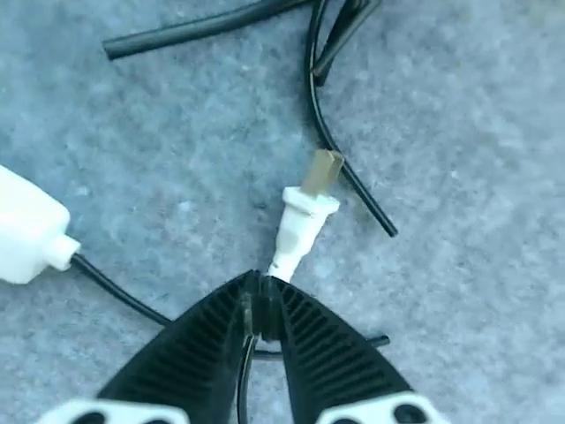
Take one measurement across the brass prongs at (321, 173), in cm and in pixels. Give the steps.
Real size ≈ 1.7 cm
Edges: (312, 196), (332, 151)
Apparent size = sqrt((332 - 312)^2 + (196 - 151)^2) = 49 px
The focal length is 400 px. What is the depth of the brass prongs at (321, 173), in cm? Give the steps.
Depth = focal length * real size / apparent size = 400 * 1.7 / 49 = 13.9 cm
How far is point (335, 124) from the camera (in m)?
0.139
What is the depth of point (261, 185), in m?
0.144
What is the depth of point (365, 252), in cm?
15.1
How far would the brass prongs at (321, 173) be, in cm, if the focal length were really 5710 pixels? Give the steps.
Depth = focal length * real size / apparent size = 5710 * 1.7 / 49 = 198.1 cm
